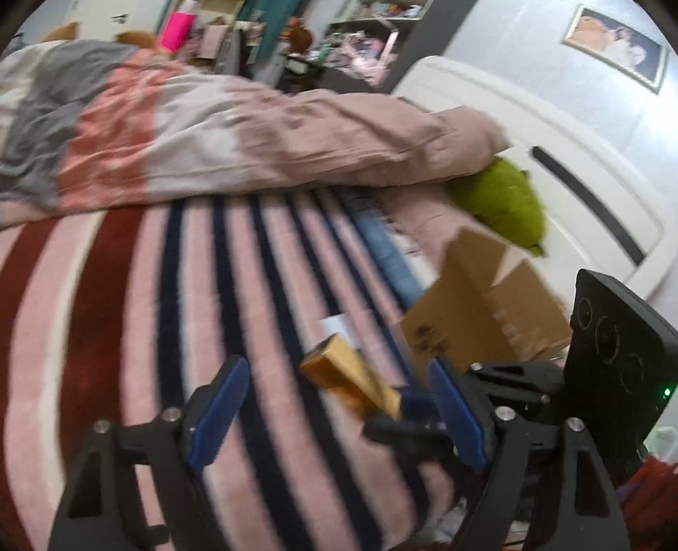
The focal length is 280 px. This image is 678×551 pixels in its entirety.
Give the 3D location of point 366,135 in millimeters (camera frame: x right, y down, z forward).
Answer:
(55, -280, 493)

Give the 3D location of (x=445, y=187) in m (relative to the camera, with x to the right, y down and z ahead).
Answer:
(0.321, -0.268, 0.758)

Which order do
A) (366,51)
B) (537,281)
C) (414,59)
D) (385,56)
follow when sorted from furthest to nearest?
(366,51) → (385,56) → (414,59) → (537,281)

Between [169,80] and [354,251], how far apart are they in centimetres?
49.0

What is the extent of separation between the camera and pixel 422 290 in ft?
1.596

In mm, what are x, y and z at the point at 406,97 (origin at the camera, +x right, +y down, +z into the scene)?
(351, -932, 1183)

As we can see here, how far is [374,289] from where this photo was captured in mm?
430

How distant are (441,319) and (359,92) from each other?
1392 millimetres

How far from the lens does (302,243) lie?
17.15 inches

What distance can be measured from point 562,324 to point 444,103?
1.128 meters

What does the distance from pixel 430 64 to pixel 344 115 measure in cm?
105.7

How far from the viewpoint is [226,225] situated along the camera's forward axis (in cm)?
38.8

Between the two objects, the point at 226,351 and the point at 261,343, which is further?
the point at 261,343

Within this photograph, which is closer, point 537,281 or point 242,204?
point 537,281

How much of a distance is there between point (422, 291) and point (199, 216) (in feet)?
1.316

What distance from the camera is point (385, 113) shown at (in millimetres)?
500

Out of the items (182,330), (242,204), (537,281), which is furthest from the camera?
(242,204)

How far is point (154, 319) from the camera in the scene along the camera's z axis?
0.233 meters

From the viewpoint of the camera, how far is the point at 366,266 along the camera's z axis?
1.525ft

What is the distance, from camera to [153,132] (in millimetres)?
306

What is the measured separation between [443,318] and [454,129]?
19.81 inches

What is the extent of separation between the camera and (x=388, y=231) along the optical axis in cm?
59.4

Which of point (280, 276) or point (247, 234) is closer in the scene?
point (280, 276)
